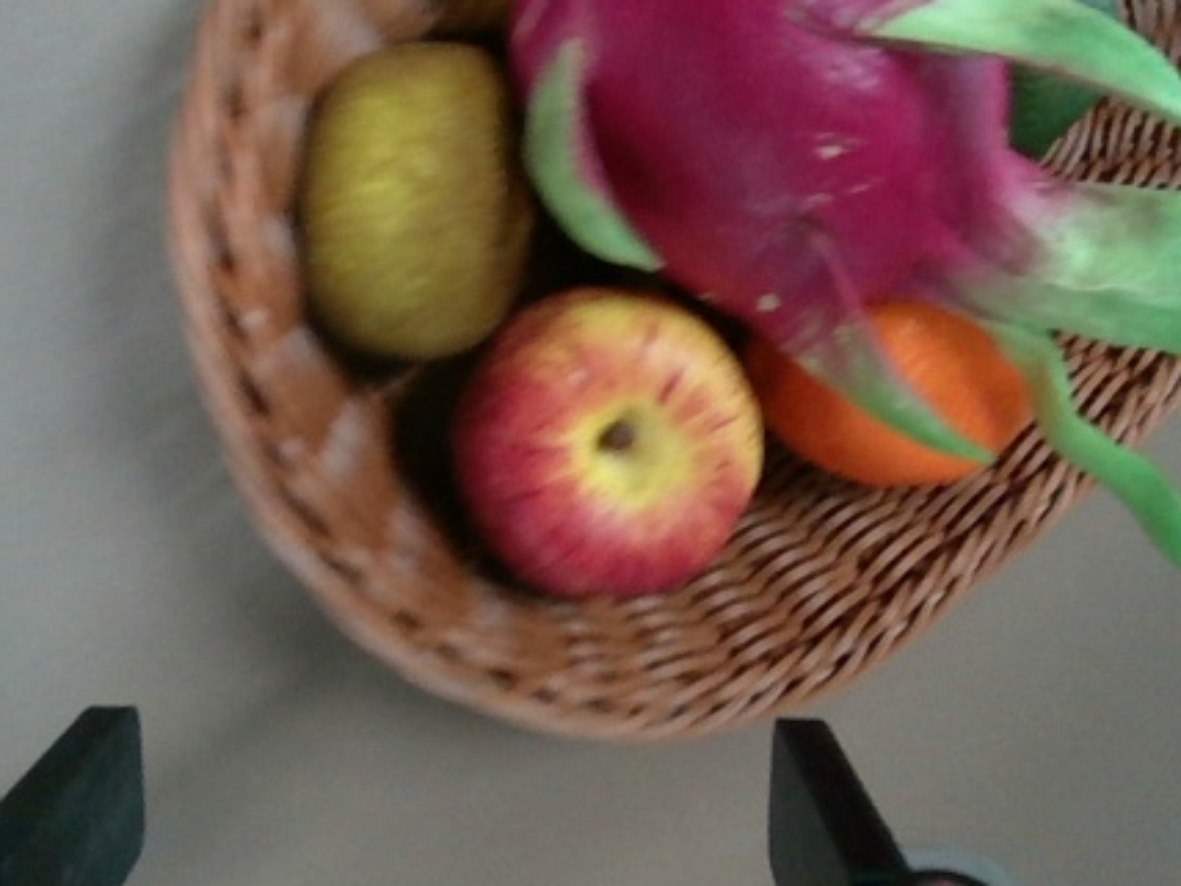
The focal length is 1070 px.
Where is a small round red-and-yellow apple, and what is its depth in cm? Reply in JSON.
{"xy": [605, 418], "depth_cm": 23.1}
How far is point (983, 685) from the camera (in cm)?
36.7
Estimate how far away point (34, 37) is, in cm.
24.9
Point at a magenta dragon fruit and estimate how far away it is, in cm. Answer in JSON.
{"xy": [776, 17], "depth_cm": 19.4}
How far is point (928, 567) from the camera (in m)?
0.282
